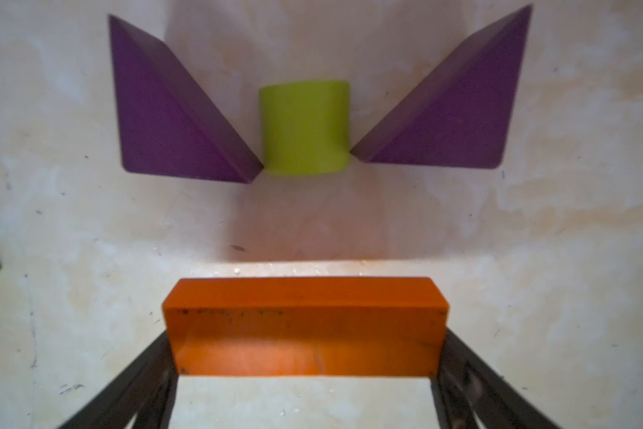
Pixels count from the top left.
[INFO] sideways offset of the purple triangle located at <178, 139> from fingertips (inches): 1.5 left
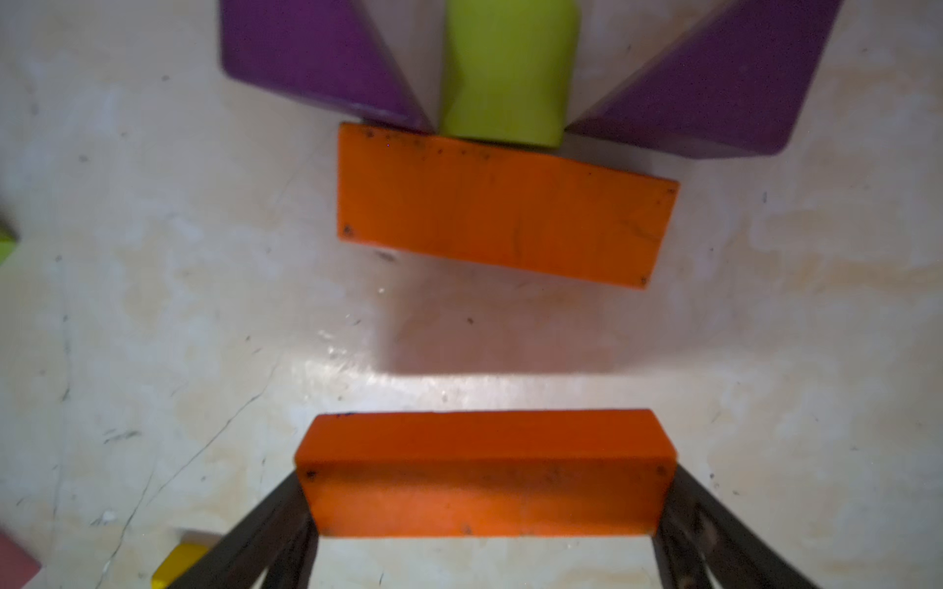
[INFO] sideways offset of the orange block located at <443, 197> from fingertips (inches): 0.3 left
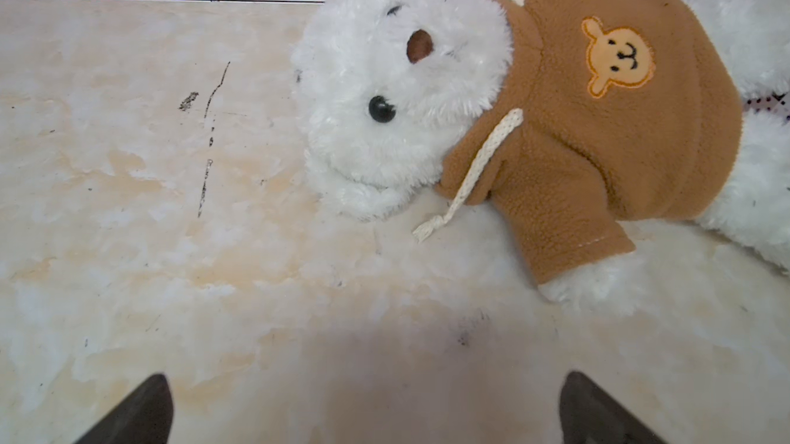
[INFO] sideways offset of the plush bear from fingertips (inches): 3.7 right
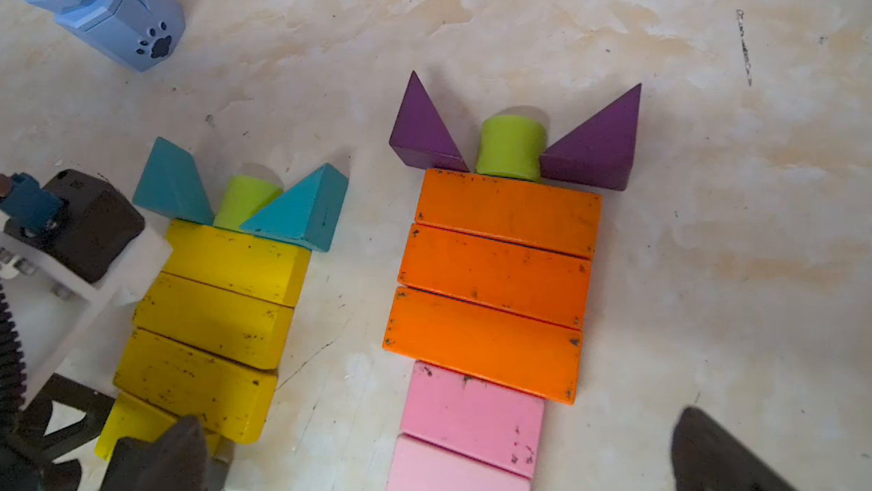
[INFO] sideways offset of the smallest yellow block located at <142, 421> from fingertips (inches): 5.9 left
